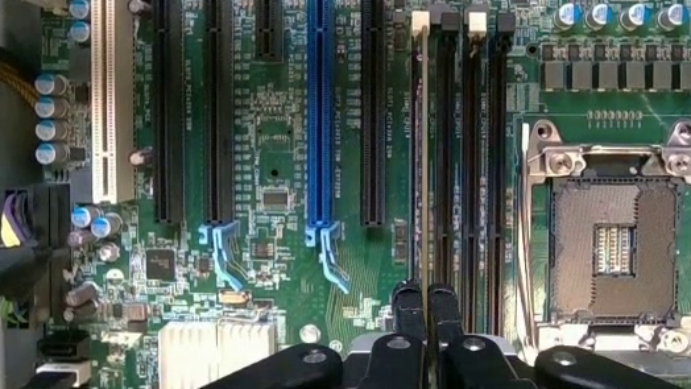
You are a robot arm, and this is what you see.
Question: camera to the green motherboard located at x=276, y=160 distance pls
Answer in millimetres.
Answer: 209 mm

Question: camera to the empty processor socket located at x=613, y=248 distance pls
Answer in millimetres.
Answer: 204 mm

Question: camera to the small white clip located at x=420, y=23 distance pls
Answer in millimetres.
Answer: 188 mm

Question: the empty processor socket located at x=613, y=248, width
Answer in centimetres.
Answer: 4.9 cm

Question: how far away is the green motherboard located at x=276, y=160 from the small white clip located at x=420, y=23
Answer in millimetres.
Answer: 78 mm

